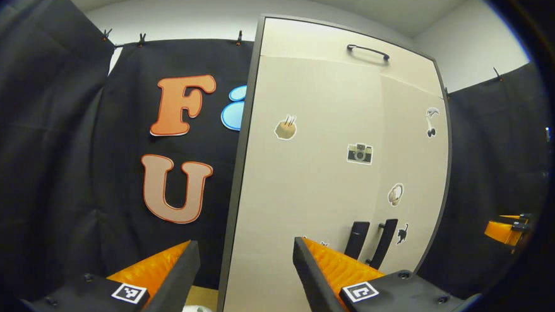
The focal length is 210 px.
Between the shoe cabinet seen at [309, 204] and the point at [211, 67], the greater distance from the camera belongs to the point at [211, 67].
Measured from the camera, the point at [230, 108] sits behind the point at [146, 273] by 29.7 inches.
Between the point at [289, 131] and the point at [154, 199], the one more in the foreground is the point at [289, 131].
